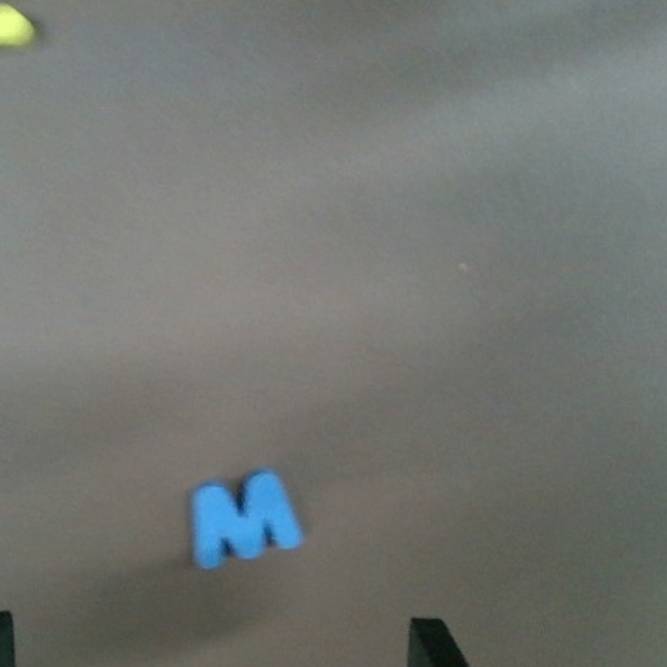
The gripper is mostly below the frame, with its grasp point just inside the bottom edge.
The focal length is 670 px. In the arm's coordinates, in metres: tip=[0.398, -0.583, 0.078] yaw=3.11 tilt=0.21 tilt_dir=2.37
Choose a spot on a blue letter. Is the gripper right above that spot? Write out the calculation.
Blue letter: pixel (227, 527)
Spot straight below the gripper: (192, 529)
Offset right in the picture ~ 0.012 m
Offset up in the picture ~ -0.001 m
Picture right, in the arm's axes = (cos(yaw), sin(yaw)) = (cos(3.11), sin(3.11)) = (-1.000, 0.032)
Picture up, in the arm's axes = (-sin(yaw), cos(yaw)) = (-0.032, -1.000)
Move = offset right * picture right + offset up * picture up = 0.012 * (-1.000, 0.032) + (-0.001) * (-0.032, -1.000) = (-0.012, 0.001) m
Goal = tip + move = (0.398, -0.583) + (-0.012, 0.001) = (0.386, -0.582) m
Length of the move = sqrt((-0.012)**2 + 0.001**2) = 0.012 m
Lined up (within 0.02 m)? 0.012 < 0.02, so yes
